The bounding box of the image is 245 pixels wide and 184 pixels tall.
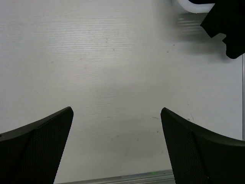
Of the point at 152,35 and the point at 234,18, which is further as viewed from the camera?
the point at 152,35

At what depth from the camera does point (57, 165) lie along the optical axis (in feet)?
0.393

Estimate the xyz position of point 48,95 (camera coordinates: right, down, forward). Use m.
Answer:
(-0.171, 0.003, 0.343)

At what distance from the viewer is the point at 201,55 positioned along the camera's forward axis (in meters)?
0.361

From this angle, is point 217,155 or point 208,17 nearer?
point 217,155

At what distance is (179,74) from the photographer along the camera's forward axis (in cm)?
36.2

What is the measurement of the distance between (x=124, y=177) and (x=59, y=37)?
1.215 ft

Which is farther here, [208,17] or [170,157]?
[208,17]

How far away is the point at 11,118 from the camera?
34.3 centimetres

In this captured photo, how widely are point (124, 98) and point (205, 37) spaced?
243mm

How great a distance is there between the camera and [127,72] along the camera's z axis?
35.2cm

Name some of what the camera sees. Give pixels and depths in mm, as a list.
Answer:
- shorts [230,23]: 254 mm

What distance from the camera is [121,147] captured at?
0.371 meters

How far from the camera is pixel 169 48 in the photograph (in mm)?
353

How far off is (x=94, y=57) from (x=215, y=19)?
0.245m

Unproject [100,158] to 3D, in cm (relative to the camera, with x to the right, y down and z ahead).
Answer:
(-5.6, 15.8, 37.0)

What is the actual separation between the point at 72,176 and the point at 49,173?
0.312m

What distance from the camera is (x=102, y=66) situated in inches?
13.61
